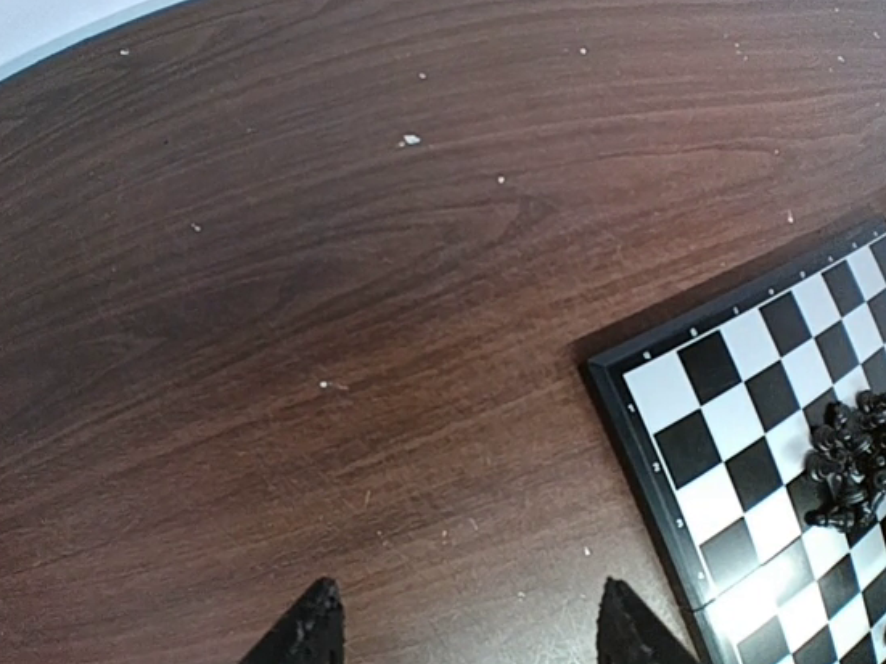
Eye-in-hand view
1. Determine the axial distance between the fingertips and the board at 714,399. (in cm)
15.9
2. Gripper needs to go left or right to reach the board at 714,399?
right
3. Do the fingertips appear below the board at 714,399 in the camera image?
yes
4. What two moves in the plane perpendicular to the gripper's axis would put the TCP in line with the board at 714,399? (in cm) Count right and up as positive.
[12.6, -5.3]
